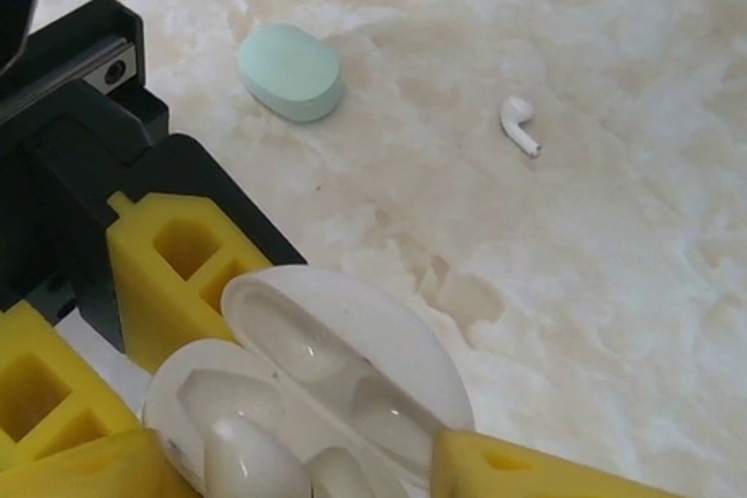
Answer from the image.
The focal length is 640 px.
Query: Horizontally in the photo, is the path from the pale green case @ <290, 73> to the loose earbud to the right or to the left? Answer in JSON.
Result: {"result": "right"}
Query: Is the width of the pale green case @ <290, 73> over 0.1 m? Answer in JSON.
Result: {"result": false}
